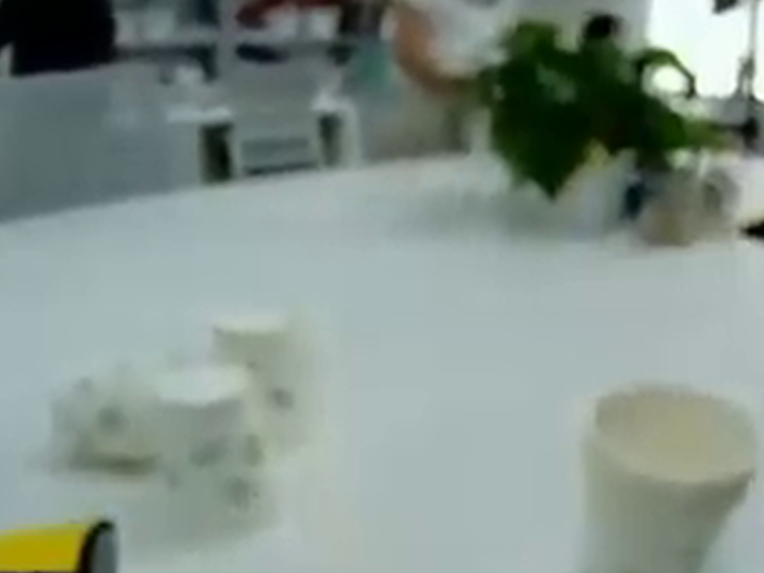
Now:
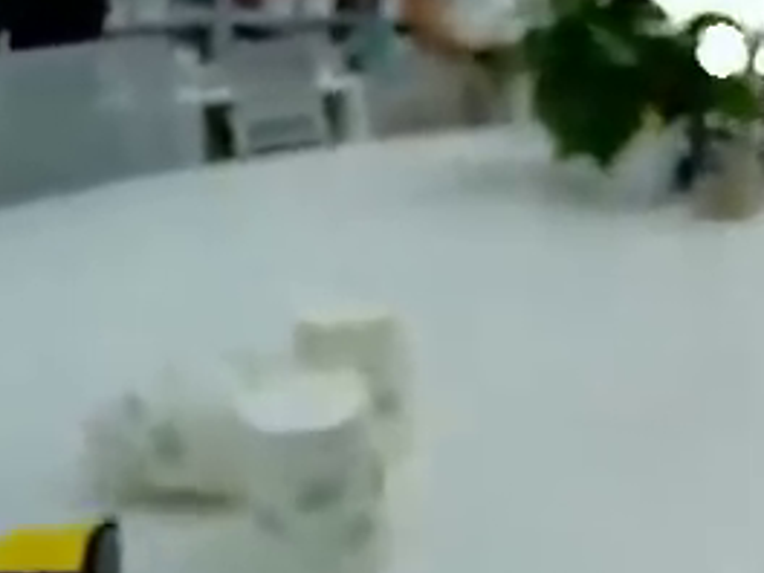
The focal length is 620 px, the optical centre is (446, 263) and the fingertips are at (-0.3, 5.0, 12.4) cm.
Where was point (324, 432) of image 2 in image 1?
[206, 407]
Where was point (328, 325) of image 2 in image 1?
[240, 330]
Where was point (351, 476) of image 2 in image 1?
[229, 445]
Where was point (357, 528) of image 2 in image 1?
[237, 489]
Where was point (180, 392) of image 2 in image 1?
[126, 379]
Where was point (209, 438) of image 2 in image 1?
[140, 414]
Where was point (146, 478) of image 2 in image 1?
[93, 447]
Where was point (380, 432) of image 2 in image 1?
[264, 418]
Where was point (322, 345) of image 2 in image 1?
[236, 346]
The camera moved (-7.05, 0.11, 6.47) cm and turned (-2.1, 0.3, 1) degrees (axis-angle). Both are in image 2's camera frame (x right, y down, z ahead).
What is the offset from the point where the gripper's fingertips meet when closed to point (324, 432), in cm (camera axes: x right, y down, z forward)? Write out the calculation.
Match in image 1: (206, 407)
Lens distortion: too large to triangulate
Estimated depth ≈ 20.5 cm
Right of the camera ≈ -4.2 cm
Down from the camera ≈ 5.8 cm
From the fingertips = (right, down, depth) - fingertips = (-4.2, 5.8, 20.5) - (-0.3, 5.0, 12.4) = (-3.9, 0.8, 8.1) cm
Is that point where the fingertips would close? no
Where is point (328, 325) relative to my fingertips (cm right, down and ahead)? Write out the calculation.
Match in image 1: (240, 330)
Lens distortion: too large to triangulate
Estimated depth ≈ 28.0 cm
Right of the camera = (x - centre x) * depth / focal length = (328 - 446) * 28.0 / 620 = -5.3 cm
Down from the camera = (y - centre y) * depth / focal length = (325 - 263) * 28.0 / 620 = 2.8 cm
From the fingertips = (right, down, depth) - fingertips = (-5.3, 2.8, 28.0) - (-0.3, 5.0, 12.4) = (-5.0, -2.2, 15.6) cm
Is that point where the fingertips would close? no
